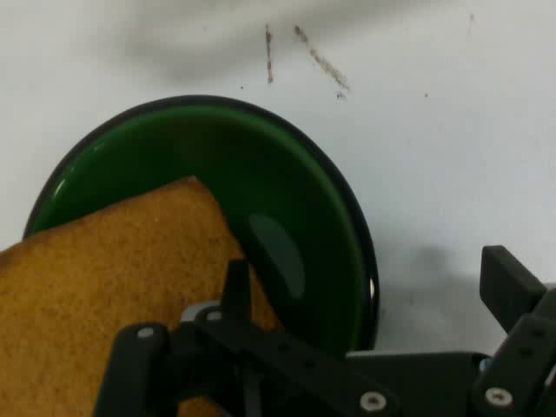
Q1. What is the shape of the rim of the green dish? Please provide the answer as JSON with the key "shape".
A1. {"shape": "round"}

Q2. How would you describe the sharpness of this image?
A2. Somewhat soft and blurry

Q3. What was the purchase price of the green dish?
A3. Cannot be determined from the photo

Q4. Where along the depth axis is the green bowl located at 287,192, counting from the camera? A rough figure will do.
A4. 8 in

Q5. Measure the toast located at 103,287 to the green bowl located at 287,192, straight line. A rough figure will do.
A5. 3 in

